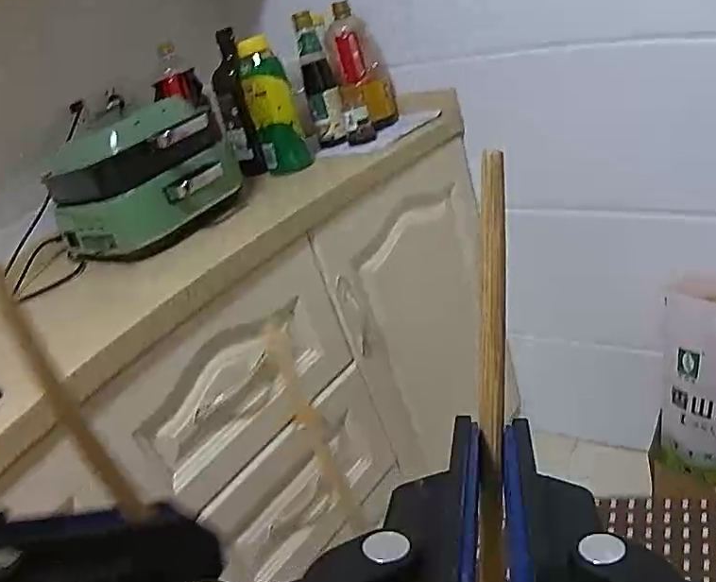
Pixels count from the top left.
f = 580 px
[INFO] est. distance the surface at (583, 342) to the surface at (442, 341): 28 cm
[INFO] est. distance the surface at (679, 548) to the surface at (634, 221): 68 cm
[INFO] est. distance the surface at (139, 126) to the surface at (437, 257): 52 cm
[INFO] the surface at (679, 548)/the surface at (583, 342) farther from lens: the surface at (583, 342)
